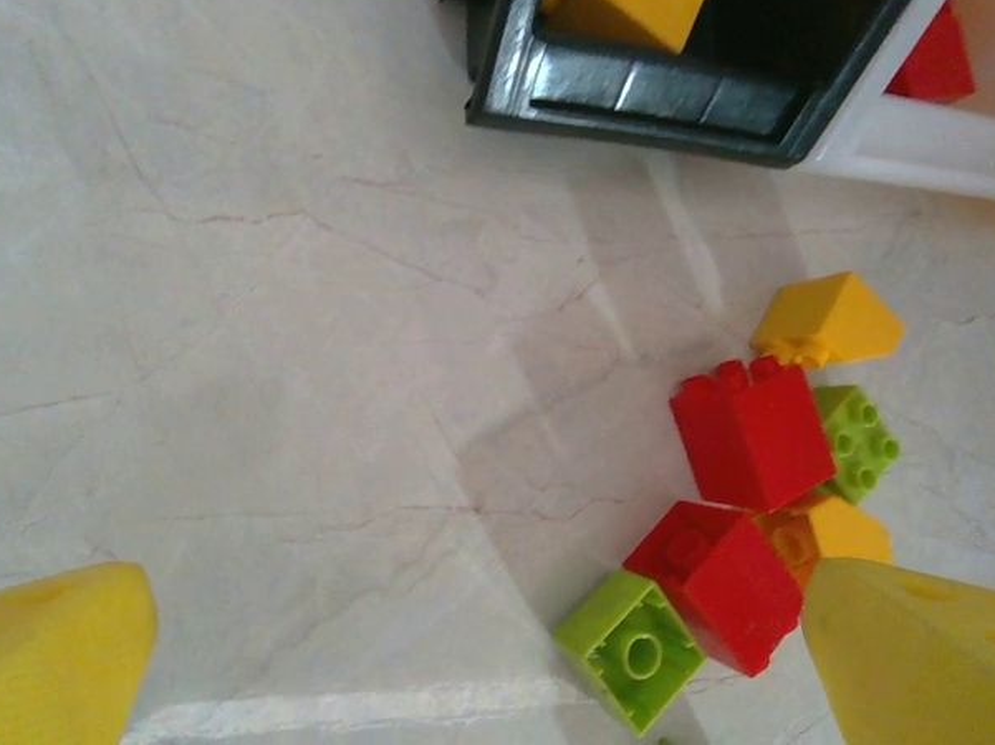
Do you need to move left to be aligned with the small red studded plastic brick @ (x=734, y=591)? no
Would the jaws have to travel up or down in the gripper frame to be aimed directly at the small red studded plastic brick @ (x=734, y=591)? down
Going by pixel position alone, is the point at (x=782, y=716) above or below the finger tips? below
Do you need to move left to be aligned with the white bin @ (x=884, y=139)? no
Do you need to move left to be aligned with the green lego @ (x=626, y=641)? no
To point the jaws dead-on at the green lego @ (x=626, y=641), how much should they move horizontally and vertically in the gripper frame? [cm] right: 4 centimeters and down: 9 centimeters
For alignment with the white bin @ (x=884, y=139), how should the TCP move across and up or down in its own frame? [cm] right: 14 centimeters and up: 4 centimeters
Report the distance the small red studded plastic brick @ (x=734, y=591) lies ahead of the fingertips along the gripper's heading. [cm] 7 centimeters
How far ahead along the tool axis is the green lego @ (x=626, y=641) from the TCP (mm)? 64 millimeters
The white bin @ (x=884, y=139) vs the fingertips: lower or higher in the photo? higher
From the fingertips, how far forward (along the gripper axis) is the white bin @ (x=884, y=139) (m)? 0.16 meters
